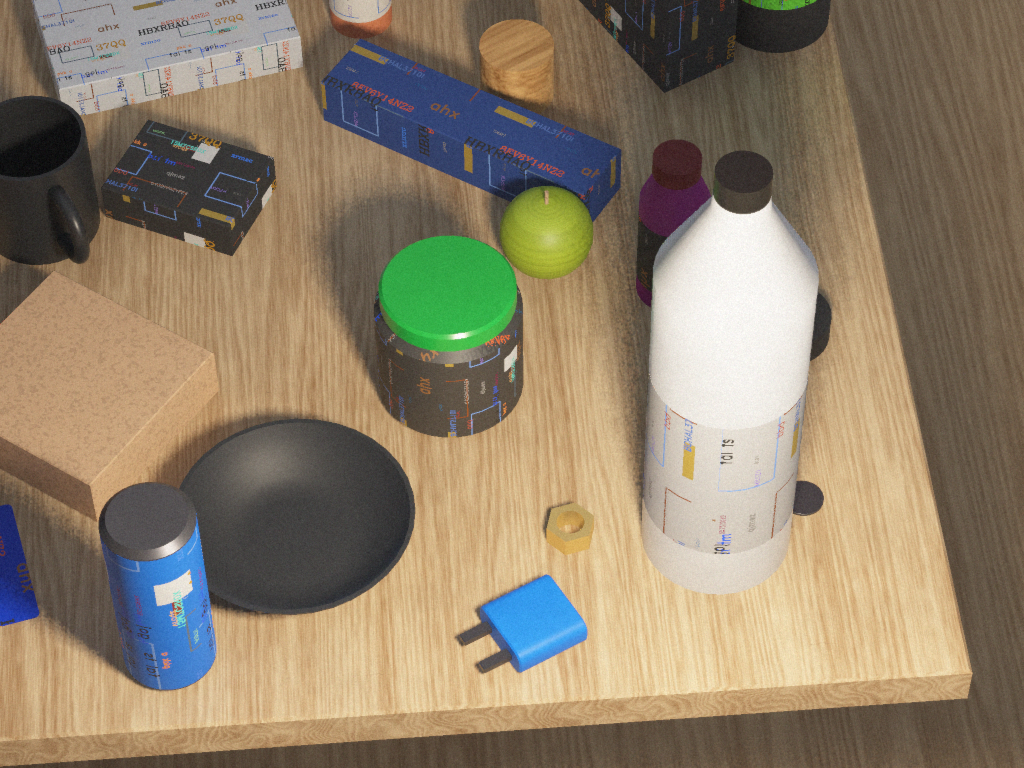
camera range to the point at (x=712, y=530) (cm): 164
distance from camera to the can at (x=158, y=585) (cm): 157
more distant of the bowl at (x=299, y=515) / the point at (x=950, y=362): point at (x=950, y=362)
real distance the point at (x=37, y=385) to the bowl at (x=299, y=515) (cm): 18
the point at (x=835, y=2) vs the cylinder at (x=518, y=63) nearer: cylinder at (x=518, y=63)
